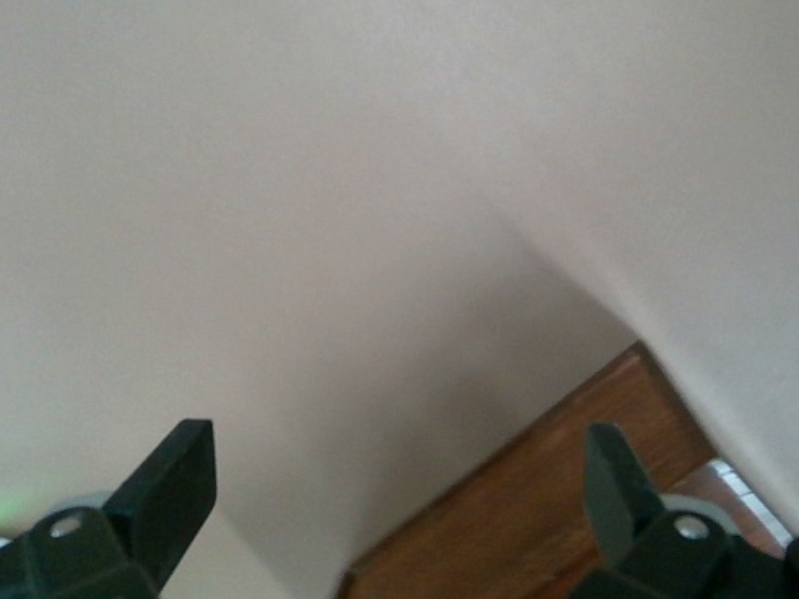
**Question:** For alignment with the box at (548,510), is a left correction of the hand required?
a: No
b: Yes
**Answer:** a

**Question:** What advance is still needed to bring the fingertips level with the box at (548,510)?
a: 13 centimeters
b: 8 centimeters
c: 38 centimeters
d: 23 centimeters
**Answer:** d

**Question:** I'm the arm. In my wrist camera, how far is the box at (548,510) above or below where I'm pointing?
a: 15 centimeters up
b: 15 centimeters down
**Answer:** b

